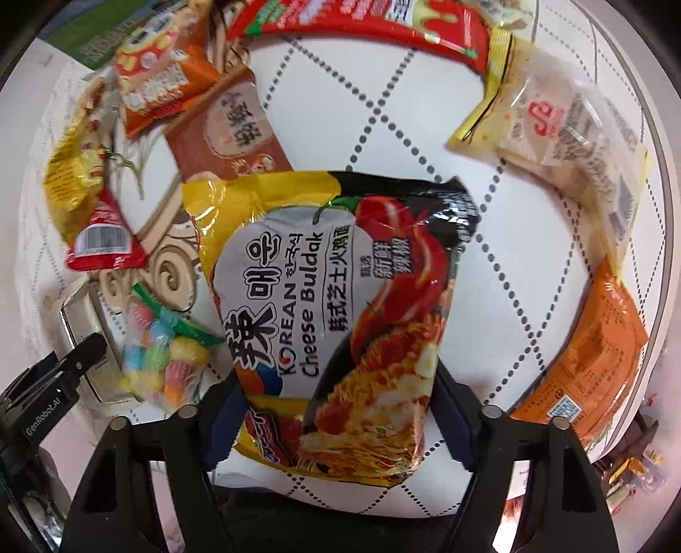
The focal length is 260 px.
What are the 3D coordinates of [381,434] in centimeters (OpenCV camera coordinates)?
(1.6, 5.5, 8.5)

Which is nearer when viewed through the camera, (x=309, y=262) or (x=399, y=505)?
(x=309, y=262)

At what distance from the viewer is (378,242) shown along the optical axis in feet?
0.254

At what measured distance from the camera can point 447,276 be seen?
0.250ft

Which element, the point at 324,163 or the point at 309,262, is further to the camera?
the point at 324,163

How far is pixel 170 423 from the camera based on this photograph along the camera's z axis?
6.3 cm

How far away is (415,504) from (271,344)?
18.0 centimetres

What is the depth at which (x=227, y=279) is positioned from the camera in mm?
86

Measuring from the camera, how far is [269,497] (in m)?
0.151

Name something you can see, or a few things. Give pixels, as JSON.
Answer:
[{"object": "orange packet", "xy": [592, 353]}, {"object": "clear yellow-edged packet", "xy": [553, 131]}, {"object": "long red packet", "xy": [383, 24]}]

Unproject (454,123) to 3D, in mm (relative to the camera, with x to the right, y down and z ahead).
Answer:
(54, -76, 96)

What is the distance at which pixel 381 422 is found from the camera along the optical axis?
0.084 metres

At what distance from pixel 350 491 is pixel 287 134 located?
0.224m

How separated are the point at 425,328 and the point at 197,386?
0.135 metres

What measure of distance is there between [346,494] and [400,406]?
126 mm

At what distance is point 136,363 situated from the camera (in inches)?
5.06

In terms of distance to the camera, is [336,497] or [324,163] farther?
[336,497]

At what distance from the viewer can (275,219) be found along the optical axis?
83 millimetres
